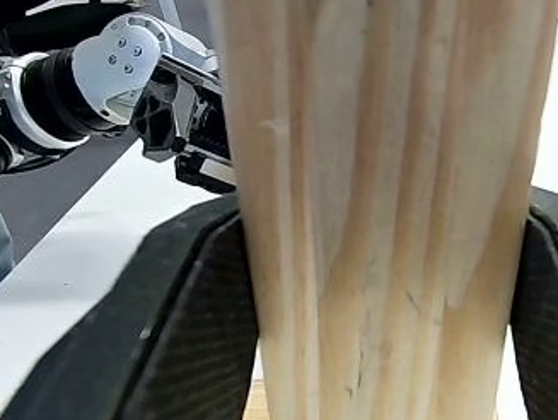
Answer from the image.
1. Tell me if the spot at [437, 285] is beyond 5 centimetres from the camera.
yes
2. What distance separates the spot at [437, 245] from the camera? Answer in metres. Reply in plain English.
The distance between the lens and the spot at [437, 245] is 0.072 metres.
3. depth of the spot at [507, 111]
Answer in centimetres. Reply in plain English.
The spot at [507, 111] is at a depth of 6.4 centimetres.
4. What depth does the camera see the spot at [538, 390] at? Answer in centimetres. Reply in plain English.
Seen from the camera, the spot at [538, 390] lies at a depth of 7.3 centimetres.
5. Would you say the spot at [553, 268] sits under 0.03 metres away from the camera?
no
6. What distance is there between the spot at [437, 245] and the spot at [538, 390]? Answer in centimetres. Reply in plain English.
As the crow flies, the spot at [437, 245] to the spot at [538, 390] is 2.6 centimetres.
